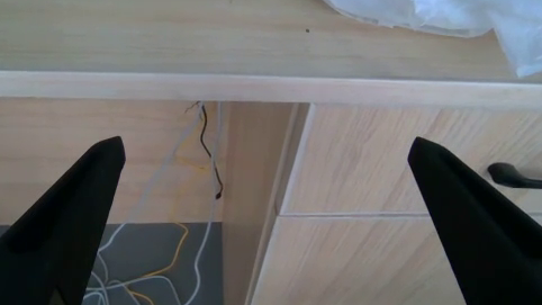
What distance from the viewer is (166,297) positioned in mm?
1020

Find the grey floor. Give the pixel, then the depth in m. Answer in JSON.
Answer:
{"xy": [136, 249], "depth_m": 1.091}

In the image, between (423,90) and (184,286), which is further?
(184,286)

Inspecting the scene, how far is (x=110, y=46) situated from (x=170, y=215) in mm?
977

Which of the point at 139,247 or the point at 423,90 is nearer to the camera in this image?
the point at 423,90

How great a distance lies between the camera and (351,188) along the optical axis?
31.1 centimetres

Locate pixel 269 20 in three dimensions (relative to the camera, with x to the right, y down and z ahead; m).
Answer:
(-0.001, -0.091, 0.257)

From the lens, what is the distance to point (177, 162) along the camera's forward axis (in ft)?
3.14

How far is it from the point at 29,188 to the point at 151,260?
0.40 metres

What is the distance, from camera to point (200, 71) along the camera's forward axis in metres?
0.21

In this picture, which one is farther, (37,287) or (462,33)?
(462,33)

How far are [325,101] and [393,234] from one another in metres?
0.20

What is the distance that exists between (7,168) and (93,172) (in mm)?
1034

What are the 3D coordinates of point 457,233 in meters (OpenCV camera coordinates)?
(0.052, 0.023, 0.106)

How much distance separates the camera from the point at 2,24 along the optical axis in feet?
0.70

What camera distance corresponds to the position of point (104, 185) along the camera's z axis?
0.10 meters

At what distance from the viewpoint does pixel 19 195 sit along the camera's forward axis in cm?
98.8

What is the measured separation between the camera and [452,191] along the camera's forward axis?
0.11 meters
